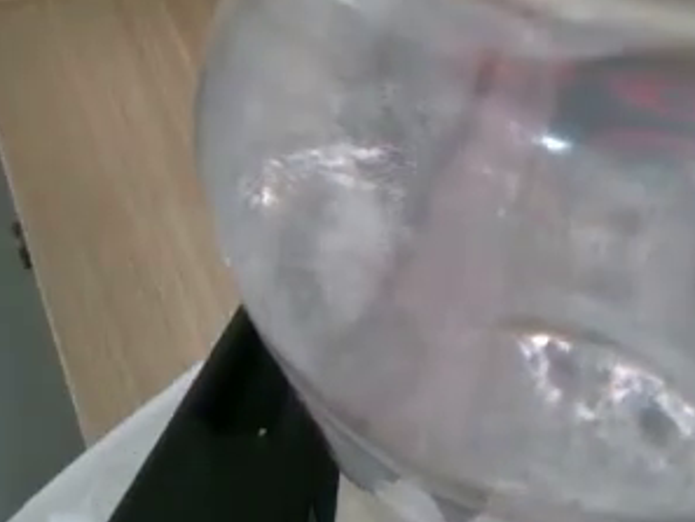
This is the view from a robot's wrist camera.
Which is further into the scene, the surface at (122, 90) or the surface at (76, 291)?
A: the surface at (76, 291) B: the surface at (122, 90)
B
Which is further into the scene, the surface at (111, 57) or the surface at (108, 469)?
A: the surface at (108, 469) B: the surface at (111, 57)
B
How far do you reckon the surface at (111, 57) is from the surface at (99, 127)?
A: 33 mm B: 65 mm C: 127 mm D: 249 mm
B
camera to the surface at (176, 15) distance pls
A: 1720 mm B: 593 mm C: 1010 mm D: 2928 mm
B
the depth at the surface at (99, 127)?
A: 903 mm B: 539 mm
B
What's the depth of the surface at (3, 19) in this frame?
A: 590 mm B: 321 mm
A
